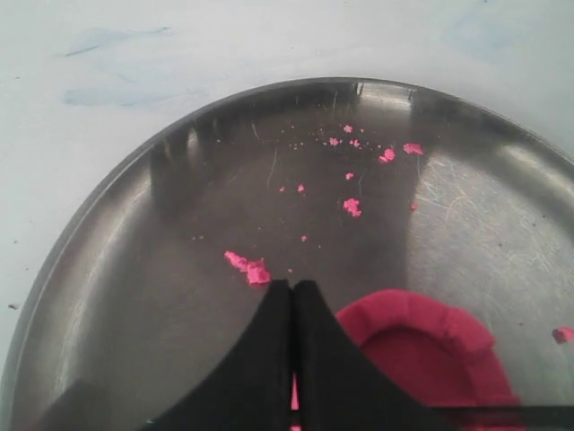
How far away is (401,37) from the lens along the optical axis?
272 millimetres

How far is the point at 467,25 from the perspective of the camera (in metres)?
0.29

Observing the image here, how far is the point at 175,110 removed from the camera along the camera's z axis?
0.21 m

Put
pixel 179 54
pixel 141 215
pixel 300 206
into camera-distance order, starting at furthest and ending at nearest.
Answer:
1. pixel 179 54
2. pixel 300 206
3. pixel 141 215

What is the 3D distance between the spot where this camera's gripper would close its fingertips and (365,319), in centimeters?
2.7

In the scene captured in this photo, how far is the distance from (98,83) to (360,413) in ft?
0.65

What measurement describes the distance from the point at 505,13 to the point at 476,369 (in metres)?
0.27

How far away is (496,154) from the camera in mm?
219

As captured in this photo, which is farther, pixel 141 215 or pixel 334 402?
pixel 141 215

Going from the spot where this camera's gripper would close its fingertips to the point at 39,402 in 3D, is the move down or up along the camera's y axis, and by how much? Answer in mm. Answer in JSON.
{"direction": "down", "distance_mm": 27}

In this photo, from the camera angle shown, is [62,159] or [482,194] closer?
[62,159]

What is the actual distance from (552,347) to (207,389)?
15.9 cm

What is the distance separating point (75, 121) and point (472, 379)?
0.18 m

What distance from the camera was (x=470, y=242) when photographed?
0.19m

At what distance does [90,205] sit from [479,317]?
154mm

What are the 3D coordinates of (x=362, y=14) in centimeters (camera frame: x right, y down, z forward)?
(4.8, -11.3, 27.7)

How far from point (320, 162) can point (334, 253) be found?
0.151 feet

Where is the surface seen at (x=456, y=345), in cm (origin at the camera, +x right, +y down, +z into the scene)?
(5.0, 4.4, 13.0)

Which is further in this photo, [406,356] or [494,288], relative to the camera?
[494,288]

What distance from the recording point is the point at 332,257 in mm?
178

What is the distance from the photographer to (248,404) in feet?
0.21

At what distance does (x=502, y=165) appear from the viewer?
0.712 ft

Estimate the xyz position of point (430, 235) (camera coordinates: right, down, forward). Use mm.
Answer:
(62, 17, 192)

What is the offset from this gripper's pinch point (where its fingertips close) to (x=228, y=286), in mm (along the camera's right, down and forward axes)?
(-23, 2, 44)

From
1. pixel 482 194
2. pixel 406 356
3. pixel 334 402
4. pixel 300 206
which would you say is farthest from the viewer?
pixel 482 194

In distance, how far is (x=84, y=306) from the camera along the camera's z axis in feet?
0.48

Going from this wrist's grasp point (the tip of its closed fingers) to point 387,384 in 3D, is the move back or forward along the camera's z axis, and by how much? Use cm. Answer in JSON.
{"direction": "back", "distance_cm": 4.9}
